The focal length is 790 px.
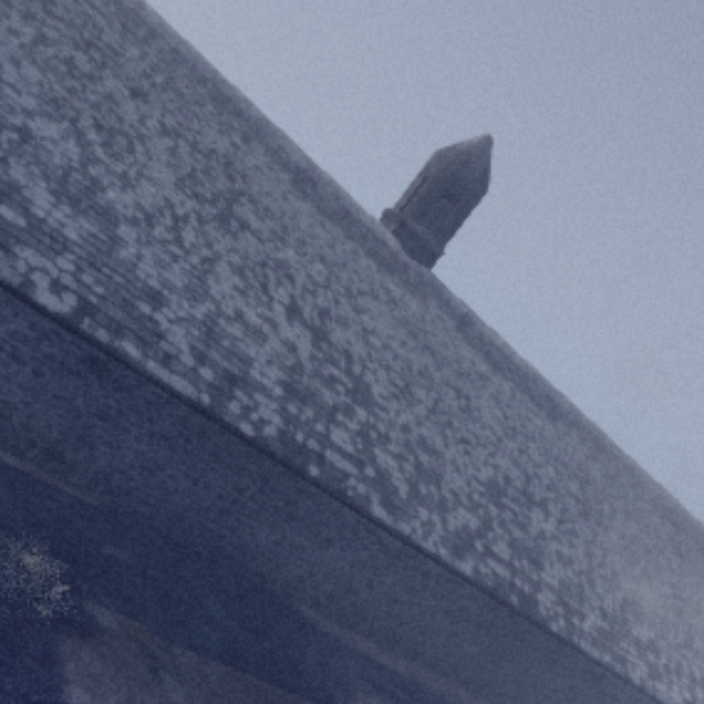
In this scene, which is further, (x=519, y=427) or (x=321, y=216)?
(x=519, y=427)

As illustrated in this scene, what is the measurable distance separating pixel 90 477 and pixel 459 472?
34.9 ft

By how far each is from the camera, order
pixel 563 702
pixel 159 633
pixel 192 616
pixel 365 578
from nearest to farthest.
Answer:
1. pixel 159 633
2. pixel 192 616
3. pixel 365 578
4. pixel 563 702

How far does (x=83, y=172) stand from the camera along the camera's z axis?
16442mm

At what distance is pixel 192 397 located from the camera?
1614 cm

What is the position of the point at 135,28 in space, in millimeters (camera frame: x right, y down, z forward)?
(-5083, -7323, 19533)

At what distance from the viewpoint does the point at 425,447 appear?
2161cm

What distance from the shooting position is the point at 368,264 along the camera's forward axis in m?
23.2

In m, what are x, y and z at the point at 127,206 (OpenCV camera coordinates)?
(-4.70, -2.89, 16.95)

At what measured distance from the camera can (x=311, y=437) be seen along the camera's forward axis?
18.3 metres

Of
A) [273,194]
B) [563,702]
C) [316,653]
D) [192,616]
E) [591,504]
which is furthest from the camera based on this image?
[591,504]

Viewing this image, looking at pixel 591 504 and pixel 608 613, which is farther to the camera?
pixel 591 504

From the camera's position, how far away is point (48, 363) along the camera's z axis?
15.0 meters

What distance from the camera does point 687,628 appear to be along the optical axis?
1154 inches

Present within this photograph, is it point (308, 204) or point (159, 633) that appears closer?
point (159, 633)

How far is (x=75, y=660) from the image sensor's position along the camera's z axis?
10.2m

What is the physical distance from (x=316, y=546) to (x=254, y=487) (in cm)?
242

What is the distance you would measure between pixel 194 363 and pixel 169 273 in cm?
201

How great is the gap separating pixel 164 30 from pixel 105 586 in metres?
13.7

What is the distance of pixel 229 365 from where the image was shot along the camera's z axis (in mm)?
17302

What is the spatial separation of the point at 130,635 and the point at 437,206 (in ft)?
57.7

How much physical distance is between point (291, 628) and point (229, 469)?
12.5 feet

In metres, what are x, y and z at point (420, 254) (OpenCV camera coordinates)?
(2.02, -2.76, 24.78)
